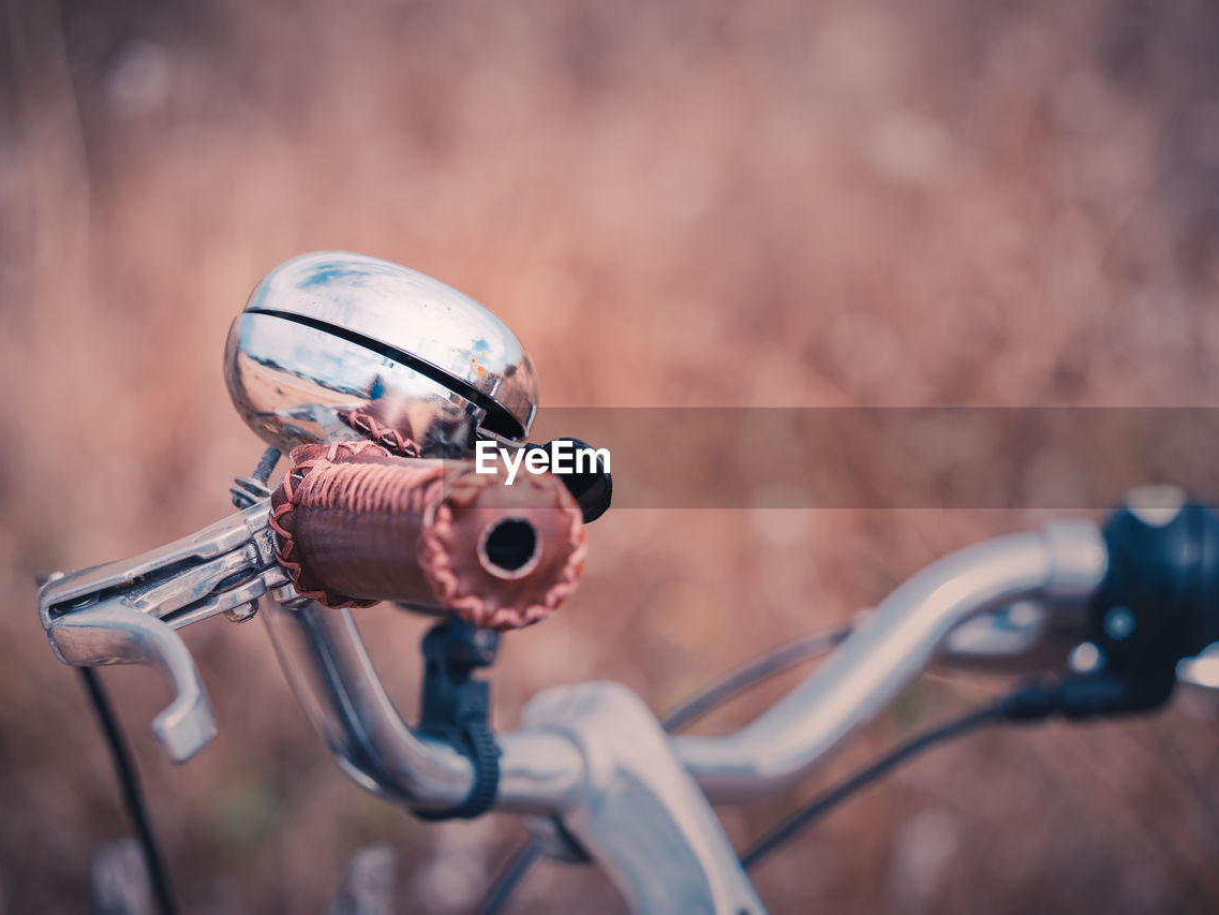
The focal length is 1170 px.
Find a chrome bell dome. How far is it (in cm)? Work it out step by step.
Position in the image: (373, 356)
Endpoints: (231, 334), (535, 383)
Span in pixels = √((535 - 231)² + (383 - 334)²) = 308 px
Actual span ≈ 7.9 cm
Depth = focal length · actual span / span in pixels = 1170 · 7.9 / 308 = 30.0 cm
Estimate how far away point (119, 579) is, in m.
0.265
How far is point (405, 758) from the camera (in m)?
0.344
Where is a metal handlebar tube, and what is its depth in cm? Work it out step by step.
Position in the image: (894, 653)
Endpoints: (701, 784), (1093, 525)
Span in pixels = √((1093 - 701)² + (784 - 525)²) = 470 px
Actual span ≈ 17.6 cm
Depth = focal length · actual span / span in pixels = 1170 · 17.6 / 470 = 43.8 cm
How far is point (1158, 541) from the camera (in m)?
0.425
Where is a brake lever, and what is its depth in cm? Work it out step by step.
Position in the image: (163, 609)
Endpoints: (70, 664), (272, 540)
Span in pixels = √((272 - 70)² + (664 - 540)²) = 237 px
Actual span ≈ 5.4 cm
Depth = focal length · actual span / span in pixels = 1170 · 5.4 / 237 = 26.7 cm
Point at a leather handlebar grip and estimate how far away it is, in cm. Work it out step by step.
Position in the image: (426, 534)
Endpoints: (274, 510), (581, 559)
Span in pixels = √((581 - 274)² + (559 - 510)²) = 311 px
Actual span ≈ 6.0 cm
Depth = focal length · actual span / span in pixels = 1170 · 6.0 / 311 = 22.6 cm
